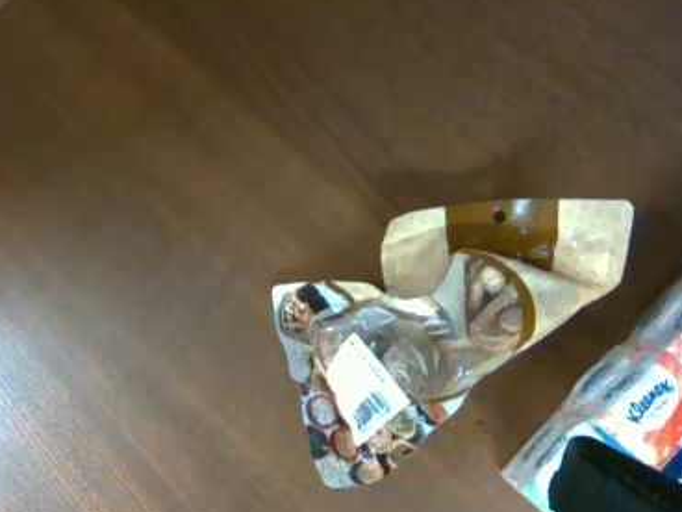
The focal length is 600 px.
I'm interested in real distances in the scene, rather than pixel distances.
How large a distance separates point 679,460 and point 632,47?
0.896 ft

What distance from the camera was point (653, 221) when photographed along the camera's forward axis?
1.382ft

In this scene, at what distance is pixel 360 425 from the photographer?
333mm

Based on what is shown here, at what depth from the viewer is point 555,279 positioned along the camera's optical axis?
1.165 feet

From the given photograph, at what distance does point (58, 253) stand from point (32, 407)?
0.365 ft

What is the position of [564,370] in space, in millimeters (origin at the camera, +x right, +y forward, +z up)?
(138, 402, -72)

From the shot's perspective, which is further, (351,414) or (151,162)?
(151,162)

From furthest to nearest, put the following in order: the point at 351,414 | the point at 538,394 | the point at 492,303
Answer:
the point at 538,394, the point at 492,303, the point at 351,414

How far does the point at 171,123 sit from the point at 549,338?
0.983ft

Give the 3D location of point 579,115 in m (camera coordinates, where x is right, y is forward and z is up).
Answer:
(0.159, 0.436, 0.095)

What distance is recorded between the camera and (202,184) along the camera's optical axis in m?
0.426

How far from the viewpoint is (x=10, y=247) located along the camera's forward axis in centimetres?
41.6

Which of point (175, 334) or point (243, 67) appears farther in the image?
point (243, 67)

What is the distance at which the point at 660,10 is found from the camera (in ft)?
1.479

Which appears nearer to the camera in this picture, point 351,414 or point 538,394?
point 351,414

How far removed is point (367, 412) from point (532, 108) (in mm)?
243

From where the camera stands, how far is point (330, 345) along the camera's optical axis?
0.357m

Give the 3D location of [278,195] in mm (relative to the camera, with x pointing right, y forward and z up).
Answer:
(-45, 424, 42)

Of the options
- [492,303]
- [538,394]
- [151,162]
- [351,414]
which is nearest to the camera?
[351,414]

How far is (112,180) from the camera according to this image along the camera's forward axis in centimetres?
42.6

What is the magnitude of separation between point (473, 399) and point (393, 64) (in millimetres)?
238

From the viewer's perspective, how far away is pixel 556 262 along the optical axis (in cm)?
37.4

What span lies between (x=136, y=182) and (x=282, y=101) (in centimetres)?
12.2
